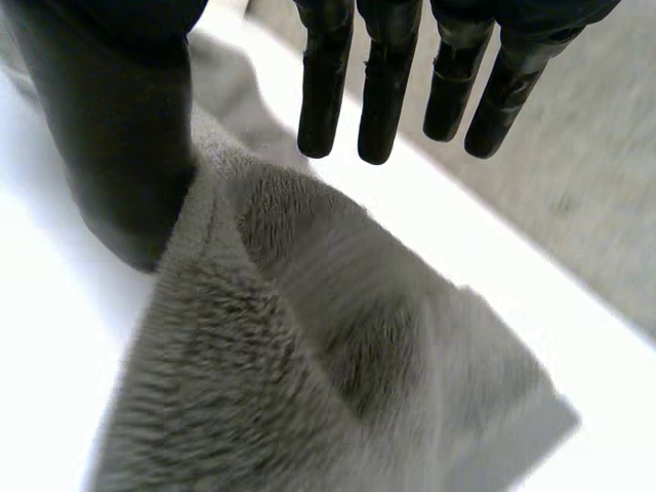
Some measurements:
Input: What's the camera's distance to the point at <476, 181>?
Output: 655 millimeters
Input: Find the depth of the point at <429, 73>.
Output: 675 millimeters
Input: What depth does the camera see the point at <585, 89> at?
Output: 540 millimeters
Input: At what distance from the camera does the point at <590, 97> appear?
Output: 538 millimeters
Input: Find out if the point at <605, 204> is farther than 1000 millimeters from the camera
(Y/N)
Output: N
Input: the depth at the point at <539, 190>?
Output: 597 millimeters
